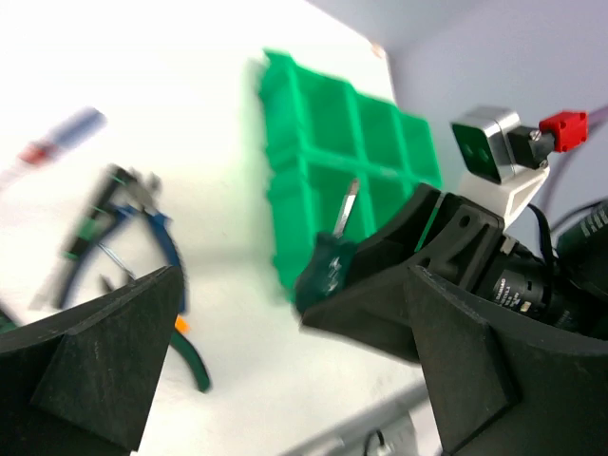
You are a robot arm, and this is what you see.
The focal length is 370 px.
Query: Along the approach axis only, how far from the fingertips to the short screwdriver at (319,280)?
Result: Approximately 1.8 in.
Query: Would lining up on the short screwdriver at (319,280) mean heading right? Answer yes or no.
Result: yes
